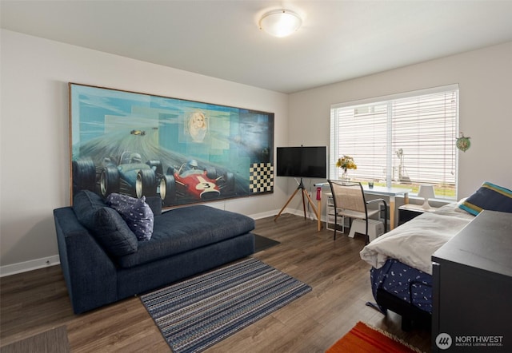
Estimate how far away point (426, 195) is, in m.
3.317
